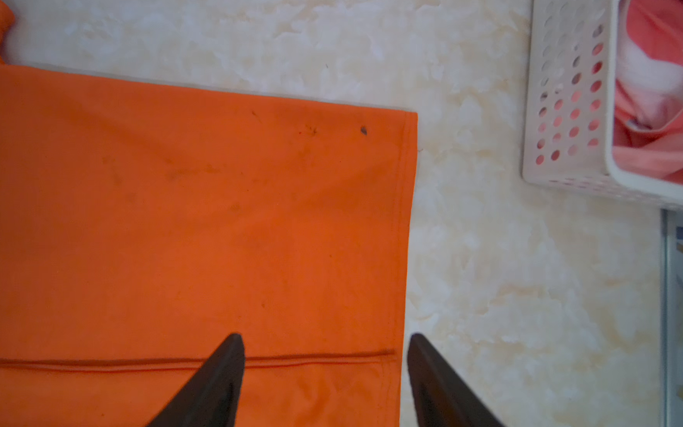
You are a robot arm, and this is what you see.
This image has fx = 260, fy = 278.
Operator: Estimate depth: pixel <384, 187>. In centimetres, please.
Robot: 24.1 centimetres
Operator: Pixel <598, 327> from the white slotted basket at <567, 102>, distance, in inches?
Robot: 7.9 inches
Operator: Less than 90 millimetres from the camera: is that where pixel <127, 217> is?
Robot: no
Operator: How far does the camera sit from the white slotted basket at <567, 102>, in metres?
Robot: 0.230 metres
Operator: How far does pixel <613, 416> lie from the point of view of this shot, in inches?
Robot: 10.4 inches
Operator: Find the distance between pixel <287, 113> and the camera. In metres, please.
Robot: 0.229 metres
